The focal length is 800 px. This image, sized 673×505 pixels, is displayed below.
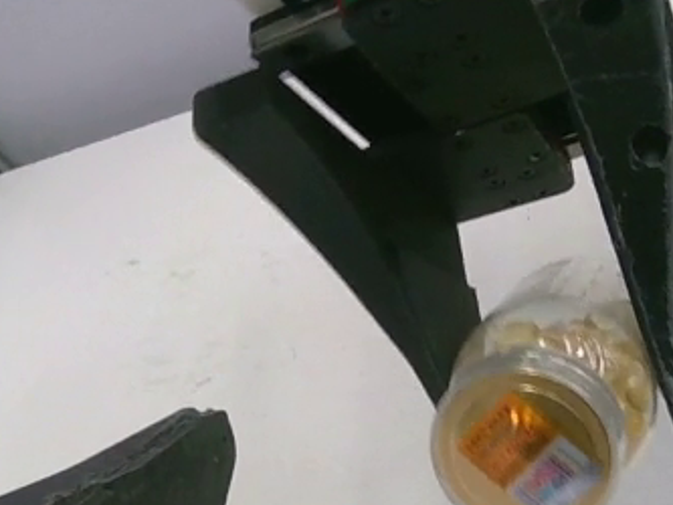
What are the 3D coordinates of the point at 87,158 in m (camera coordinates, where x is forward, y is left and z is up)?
(0.773, 0.223, 0.083)

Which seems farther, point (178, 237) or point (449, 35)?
point (178, 237)

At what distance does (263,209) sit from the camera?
2.039 ft

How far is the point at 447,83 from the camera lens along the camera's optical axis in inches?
7.21

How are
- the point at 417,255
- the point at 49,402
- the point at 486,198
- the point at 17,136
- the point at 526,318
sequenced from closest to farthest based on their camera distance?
the point at 526,318 < the point at 417,255 < the point at 486,198 < the point at 49,402 < the point at 17,136

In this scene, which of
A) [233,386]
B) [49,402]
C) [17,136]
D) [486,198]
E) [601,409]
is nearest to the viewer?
[601,409]

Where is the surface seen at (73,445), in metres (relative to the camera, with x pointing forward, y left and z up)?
(0.564, 0.179, -0.134)

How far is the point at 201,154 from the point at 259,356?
229mm

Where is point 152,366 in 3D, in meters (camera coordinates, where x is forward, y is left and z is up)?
(0.575, 0.127, -0.081)

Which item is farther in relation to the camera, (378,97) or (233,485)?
(233,485)

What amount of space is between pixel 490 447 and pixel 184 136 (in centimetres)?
60.6

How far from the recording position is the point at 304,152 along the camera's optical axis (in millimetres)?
179

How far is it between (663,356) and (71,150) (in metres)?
0.71

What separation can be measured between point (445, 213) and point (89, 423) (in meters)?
0.41

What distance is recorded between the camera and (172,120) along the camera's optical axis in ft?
2.45

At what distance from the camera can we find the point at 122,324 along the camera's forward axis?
616 millimetres

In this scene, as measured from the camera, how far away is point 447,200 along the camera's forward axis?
23.1 centimetres

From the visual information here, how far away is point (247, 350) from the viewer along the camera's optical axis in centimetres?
54.3

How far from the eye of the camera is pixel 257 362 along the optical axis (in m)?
0.53

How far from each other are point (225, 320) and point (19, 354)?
0.19 m

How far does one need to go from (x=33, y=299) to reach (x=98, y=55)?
0.23 metres

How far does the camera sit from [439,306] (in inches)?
8.33
